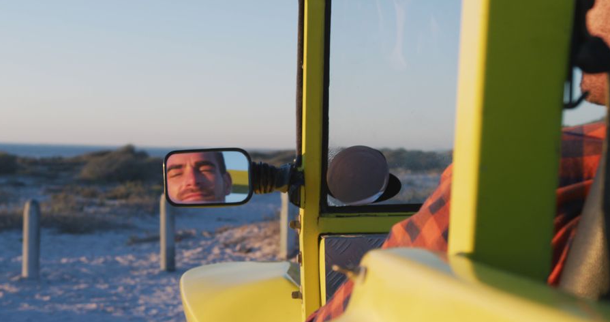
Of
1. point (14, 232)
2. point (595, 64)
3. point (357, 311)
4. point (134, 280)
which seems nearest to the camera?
point (595, 64)

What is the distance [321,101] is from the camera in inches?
92.8

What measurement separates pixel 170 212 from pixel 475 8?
9.23 metres

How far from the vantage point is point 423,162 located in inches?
98.9

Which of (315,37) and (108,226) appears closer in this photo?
(315,37)

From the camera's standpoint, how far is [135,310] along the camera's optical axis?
27.0ft

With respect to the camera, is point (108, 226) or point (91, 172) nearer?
point (108, 226)

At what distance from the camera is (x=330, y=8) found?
2333 mm

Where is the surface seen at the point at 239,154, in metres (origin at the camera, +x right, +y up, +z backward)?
(-0.21, 0.02, -2.37)

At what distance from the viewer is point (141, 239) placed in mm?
13633

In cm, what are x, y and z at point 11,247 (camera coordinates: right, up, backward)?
(-494, -145, -1259)

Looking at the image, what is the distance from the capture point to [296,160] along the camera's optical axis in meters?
2.41

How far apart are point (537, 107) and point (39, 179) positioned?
34.1 metres

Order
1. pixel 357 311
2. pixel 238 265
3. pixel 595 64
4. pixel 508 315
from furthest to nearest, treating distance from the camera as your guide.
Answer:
pixel 238 265 → pixel 357 311 → pixel 595 64 → pixel 508 315

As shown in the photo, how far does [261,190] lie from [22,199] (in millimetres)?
21923

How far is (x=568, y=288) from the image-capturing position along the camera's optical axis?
99cm

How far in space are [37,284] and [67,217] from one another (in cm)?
599

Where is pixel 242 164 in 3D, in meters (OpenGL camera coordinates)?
(-0.19, -0.01, -2.36)

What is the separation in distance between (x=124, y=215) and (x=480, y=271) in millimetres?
17514

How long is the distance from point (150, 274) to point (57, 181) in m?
23.4

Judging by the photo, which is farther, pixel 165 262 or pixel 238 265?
pixel 165 262

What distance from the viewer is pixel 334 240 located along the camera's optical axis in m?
2.42

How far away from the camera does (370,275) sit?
106cm
